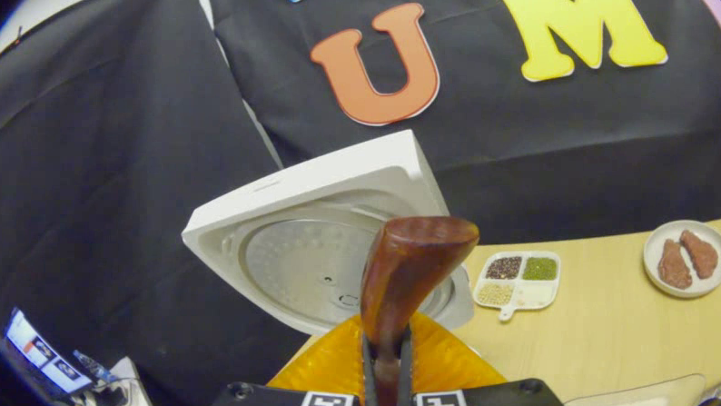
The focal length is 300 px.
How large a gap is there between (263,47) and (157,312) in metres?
1.002

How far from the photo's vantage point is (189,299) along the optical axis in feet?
2.861

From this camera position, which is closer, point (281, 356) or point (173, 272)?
point (173, 272)

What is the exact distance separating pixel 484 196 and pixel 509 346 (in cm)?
39.6

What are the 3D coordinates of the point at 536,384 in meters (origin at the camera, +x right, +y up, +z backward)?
(0.051, -0.063, -0.059)

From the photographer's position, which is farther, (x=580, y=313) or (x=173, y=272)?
(x=173, y=272)

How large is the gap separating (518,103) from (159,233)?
3.710 feet

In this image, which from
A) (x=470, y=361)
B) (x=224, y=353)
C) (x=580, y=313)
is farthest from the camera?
(x=224, y=353)

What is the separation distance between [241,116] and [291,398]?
0.745 meters

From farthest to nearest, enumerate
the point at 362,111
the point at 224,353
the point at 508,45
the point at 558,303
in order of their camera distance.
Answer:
the point at 224,353
the point at 362,111
the point at 508,45
the point at 558,303

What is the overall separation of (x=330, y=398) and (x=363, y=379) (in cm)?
2.2

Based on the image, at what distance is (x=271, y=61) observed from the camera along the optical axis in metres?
0.650

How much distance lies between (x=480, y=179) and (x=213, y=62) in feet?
2.483

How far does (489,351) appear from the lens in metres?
0.373

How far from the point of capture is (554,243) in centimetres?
52.2

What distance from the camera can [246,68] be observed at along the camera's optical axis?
66.0cm

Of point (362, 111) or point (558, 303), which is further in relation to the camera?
point (362, 111)

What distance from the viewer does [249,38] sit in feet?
2.016

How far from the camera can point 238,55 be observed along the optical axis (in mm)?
640

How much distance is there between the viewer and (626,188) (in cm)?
44.8

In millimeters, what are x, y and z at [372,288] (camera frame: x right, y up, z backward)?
(4, -34, -98)

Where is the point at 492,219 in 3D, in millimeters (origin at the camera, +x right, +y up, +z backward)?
(318, -46, -655)

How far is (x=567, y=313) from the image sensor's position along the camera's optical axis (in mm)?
358
